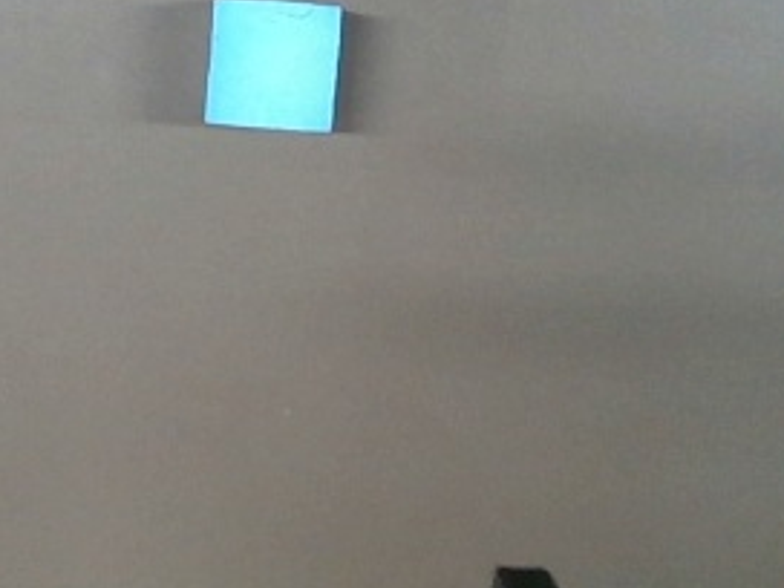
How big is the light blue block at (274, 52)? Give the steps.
True size: about 6.1 cm
Opposite edges: (268, 129), (279, 0)
Apparent size = sqrt((279 - 268)^2 + (129 - 0)^2) = 129 px
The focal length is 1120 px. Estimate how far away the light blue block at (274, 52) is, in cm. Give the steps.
Depth = focal length * true size / apparent size = 1120 * 6.1 / 129 = 53.0 cm
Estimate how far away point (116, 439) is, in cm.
61.8
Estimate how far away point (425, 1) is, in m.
0.58
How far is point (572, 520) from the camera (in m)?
0.62
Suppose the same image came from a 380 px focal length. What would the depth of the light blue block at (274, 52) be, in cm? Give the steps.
Depth = focal length * true size / apparent size = 380 * 6.1 / 129 = 18.0 cm
